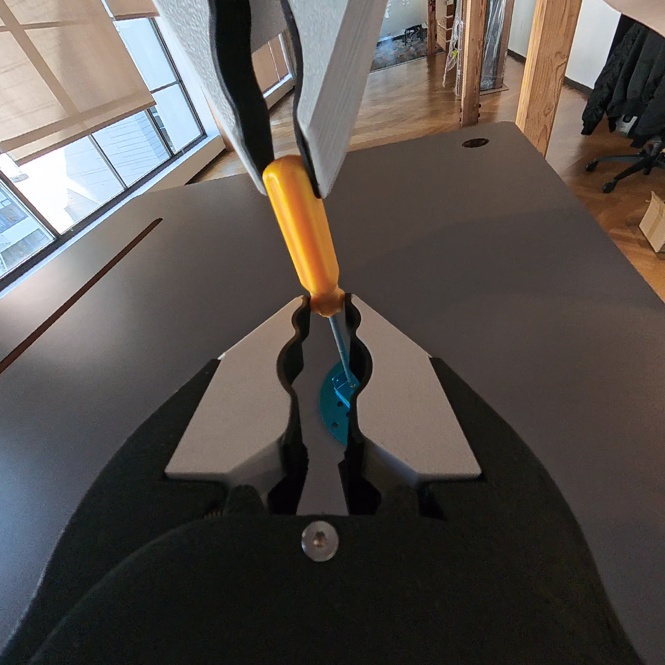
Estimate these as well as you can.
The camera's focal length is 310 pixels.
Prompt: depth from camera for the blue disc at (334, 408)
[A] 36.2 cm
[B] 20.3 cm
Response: B

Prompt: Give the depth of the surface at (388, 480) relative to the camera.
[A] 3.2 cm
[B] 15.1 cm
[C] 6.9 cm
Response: C

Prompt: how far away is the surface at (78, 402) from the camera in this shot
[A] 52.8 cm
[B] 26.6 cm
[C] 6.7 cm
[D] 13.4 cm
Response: B

